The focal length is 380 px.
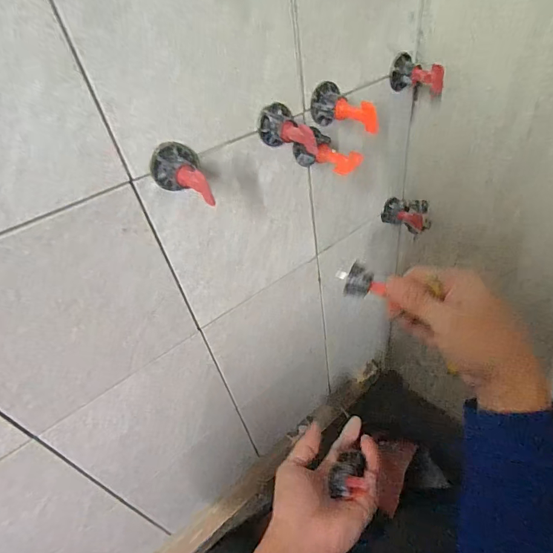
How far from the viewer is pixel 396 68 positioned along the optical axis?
36.6cm

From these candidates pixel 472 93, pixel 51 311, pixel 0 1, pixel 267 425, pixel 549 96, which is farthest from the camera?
pixel 267 425

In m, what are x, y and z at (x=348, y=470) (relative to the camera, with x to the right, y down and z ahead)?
(0.073, 0.194, 0.351)

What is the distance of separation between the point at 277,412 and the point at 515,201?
0.399 metres

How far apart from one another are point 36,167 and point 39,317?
97 millimetres

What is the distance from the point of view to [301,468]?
364 mm

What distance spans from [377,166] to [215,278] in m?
0.220

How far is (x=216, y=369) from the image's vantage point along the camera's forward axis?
1.329ft

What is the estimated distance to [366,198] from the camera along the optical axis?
0.435 metres

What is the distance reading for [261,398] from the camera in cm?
48.8

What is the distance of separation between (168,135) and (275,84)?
0.306ft

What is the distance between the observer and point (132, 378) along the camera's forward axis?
0.342 m

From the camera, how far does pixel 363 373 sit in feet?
2.149

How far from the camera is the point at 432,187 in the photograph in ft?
1.470

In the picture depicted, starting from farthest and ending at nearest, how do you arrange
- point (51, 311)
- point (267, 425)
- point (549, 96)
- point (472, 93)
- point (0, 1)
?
point (267, 425) > point (472, 93) > point (549, 96) > point (51, 311) > point (0, 1)

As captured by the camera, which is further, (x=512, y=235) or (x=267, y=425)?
(x=267, y=425)

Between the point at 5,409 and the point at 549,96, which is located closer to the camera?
the point at 5,409

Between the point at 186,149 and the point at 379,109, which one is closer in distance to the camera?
the point at 186,149

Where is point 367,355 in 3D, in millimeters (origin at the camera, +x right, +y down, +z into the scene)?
(164, 143, 641)

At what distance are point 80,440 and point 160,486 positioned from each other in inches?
5.66

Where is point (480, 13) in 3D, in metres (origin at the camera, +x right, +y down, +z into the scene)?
(0.177, -0.222, 0.329)

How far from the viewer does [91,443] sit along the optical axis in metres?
0.345

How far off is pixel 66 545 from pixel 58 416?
0.179 meters
